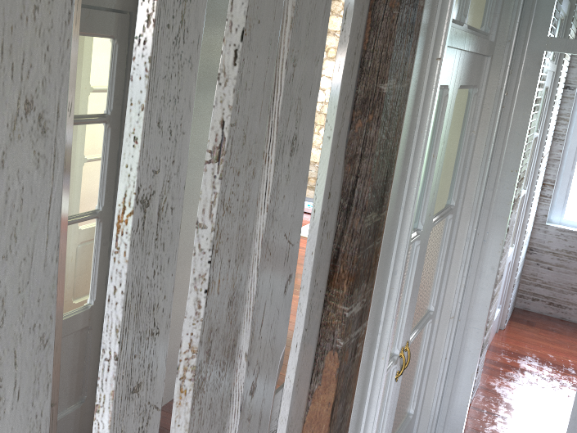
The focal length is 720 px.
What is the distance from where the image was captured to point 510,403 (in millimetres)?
4750

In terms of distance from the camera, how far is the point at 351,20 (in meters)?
1.25

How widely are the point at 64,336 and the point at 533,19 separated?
92.4 inches

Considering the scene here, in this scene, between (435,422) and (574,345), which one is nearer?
(435,422)

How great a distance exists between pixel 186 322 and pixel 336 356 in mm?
611

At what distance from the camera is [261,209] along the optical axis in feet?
3.57

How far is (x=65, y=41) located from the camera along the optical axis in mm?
604

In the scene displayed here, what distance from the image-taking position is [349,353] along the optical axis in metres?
1.57

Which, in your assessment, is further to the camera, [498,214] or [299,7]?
[498,214]

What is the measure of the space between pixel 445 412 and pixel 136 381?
8.18ft

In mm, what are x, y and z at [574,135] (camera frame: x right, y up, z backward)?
(2450, 698, -6381)

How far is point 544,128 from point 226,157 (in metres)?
5.21

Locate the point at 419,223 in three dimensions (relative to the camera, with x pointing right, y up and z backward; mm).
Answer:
(397, -22, -2242)

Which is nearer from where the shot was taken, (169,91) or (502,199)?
(169,91)

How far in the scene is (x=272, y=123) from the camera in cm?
105

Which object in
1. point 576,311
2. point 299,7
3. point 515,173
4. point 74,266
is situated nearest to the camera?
point 299,7

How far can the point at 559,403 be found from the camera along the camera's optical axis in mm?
4866

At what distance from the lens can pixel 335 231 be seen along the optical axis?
1.43m

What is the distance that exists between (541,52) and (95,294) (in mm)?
2167

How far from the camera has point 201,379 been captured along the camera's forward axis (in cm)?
101

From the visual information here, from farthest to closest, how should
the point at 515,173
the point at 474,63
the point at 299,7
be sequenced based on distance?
the point at 515,173, the point at 474,63, the point at 299,7

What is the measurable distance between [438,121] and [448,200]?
536 mm

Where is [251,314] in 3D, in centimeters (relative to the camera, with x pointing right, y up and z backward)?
(-6, -15, -113)
